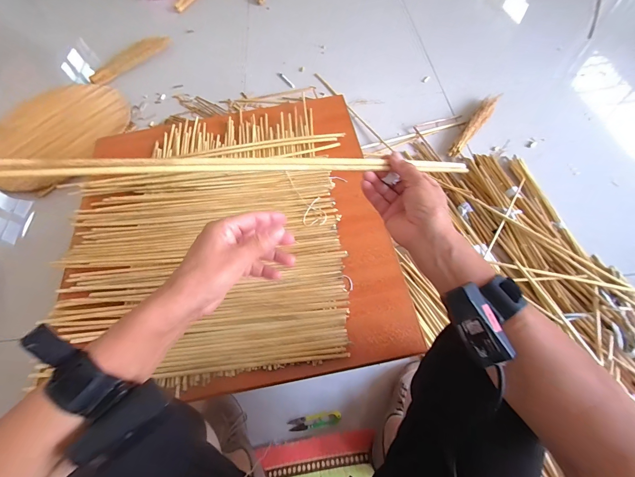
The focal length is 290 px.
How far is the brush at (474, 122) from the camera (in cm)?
104.4
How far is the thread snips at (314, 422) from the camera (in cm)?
68.0
